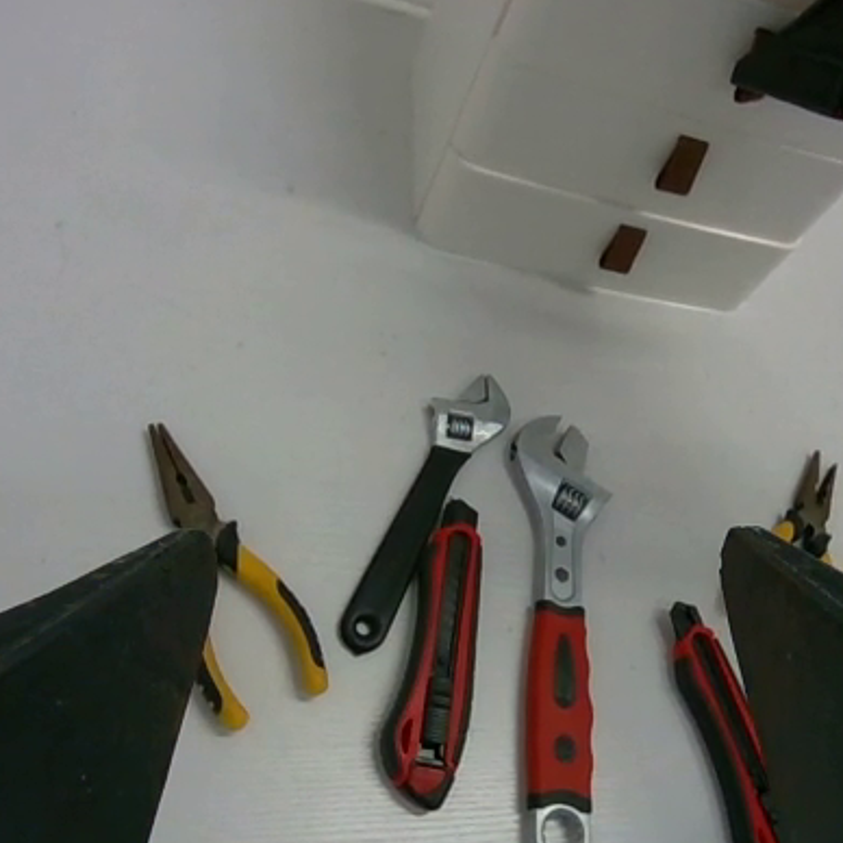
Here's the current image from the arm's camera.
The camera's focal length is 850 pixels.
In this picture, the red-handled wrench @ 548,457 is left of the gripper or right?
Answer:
Right.
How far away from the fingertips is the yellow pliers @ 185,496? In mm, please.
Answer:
311 millimetres.
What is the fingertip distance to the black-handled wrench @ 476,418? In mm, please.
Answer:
359 millimetres.
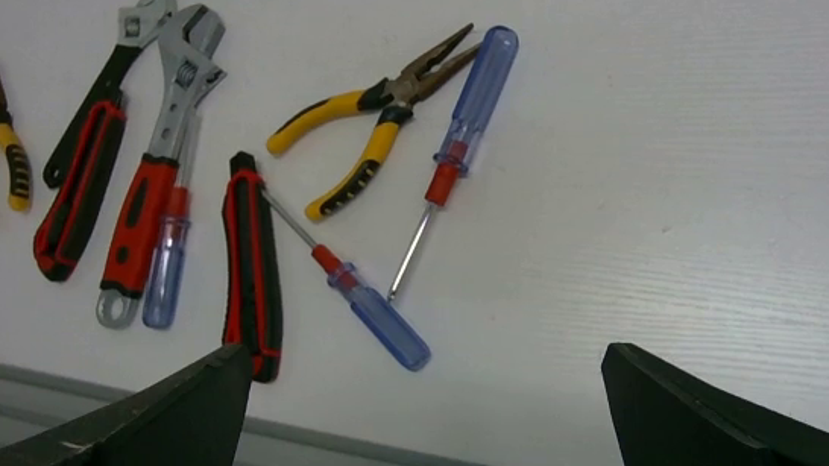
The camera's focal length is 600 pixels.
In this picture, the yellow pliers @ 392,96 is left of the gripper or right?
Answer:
Left.
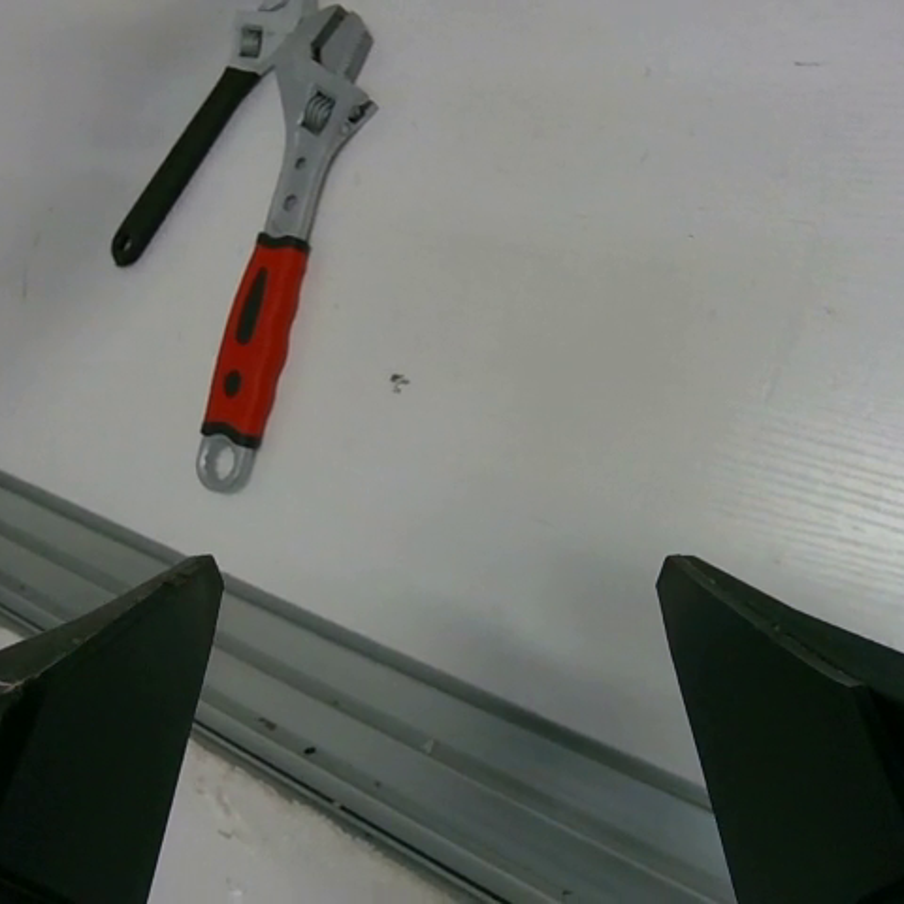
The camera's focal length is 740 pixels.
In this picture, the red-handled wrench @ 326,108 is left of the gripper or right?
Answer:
Left.
